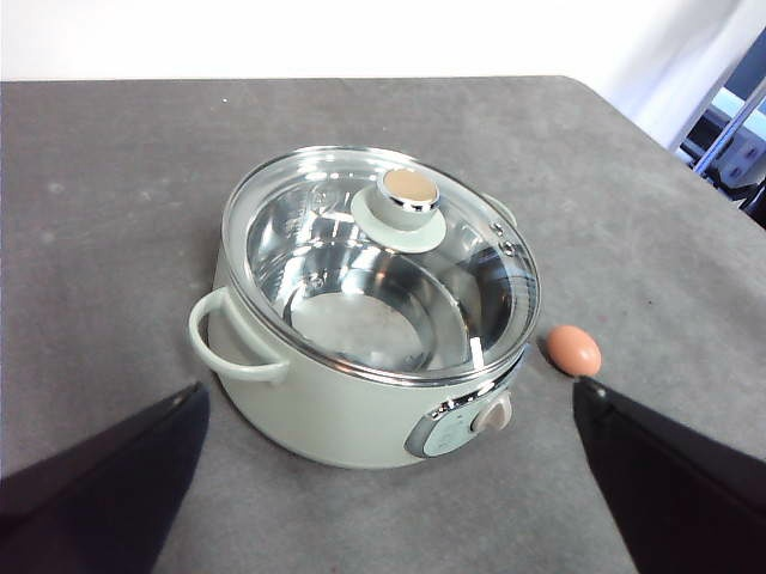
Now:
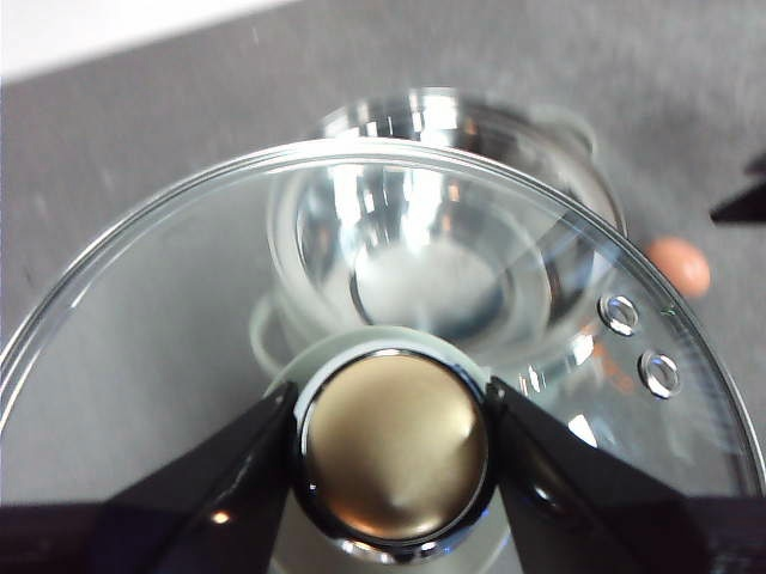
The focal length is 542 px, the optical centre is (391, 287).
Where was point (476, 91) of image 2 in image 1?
hidden
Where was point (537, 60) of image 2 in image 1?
[469, 171]
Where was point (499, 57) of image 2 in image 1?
[438, 162]
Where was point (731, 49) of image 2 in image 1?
[624, 194]
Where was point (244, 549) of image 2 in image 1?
on the gripper
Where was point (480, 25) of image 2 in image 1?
[424, 135]
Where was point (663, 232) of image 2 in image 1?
[563, 322]
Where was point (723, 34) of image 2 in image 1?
[618, 181]
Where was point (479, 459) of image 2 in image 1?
moved
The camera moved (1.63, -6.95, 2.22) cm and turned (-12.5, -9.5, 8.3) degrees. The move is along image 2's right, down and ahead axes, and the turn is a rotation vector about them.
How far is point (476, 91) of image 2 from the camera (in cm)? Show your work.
Match in image 1: hidden, so can't triangulate
Depth ≈ 62.3 cm
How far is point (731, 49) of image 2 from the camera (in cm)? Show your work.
Match in image 1: (624, 194)
Lens distortion: small
Corrected for the turn = (624, 194) rotated by (12.5, 9.5, -8.3) degrees = (735, 3)
Parallax in y = 3 - 49 = -46 px
Pixels from centre = 3 - 287 = -284 px
Depth = (focal length · move down - pixels from centre · move ahead) / parallax = (542 · (-6.95) - (-284) · 2.22) / (-46) = (-3766.9 - (-630.48)) / (-46) = -3136.42 / (-46) = 68.2 cm
